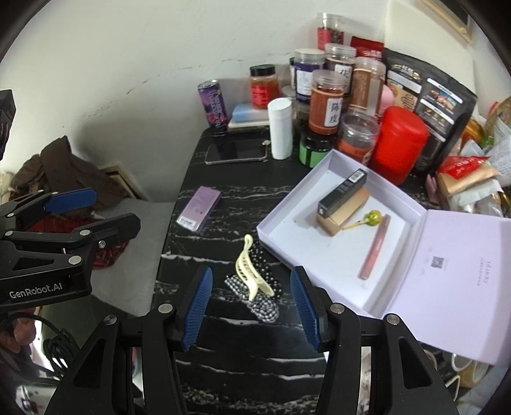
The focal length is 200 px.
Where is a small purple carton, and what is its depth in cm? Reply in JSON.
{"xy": [200, 207], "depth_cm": 35.7}
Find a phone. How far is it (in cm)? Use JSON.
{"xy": [236, 152], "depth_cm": 43.8}
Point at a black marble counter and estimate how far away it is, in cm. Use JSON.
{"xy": [243, 351], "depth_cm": 23.9}
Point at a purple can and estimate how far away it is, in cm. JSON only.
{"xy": [212, 104], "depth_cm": 42.4}
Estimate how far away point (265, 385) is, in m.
0.21
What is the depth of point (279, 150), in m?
0.40
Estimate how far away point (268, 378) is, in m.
0.21
